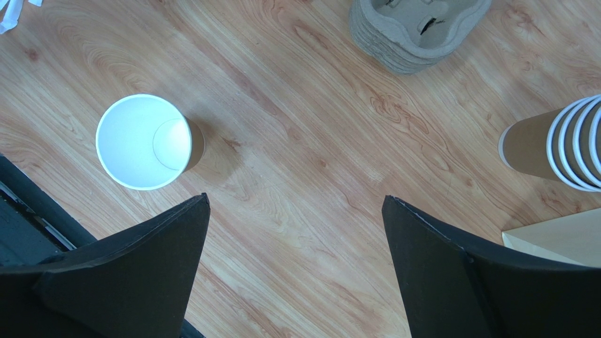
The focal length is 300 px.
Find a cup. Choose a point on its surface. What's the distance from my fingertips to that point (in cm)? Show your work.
Where the fingertips would meet: at (295, 202), depth ≈ 14.9 cm
Cup: at (149, 140), depth ≈ 35.4 cm
Ahead = object depth − fingertip depth = 35.4 − 14.9 = 20.5 cm
Right of the fingertips ≈ -17.3 cm
Down from the fingertips ≈ -5.0 cm
Distance = √(ahead² + right² + down²) = √(20.5² + (-17.3)² + (-5.0)²) = 27.3 cm
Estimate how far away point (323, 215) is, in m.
0.374
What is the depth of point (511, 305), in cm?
6.1
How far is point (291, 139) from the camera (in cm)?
36.9
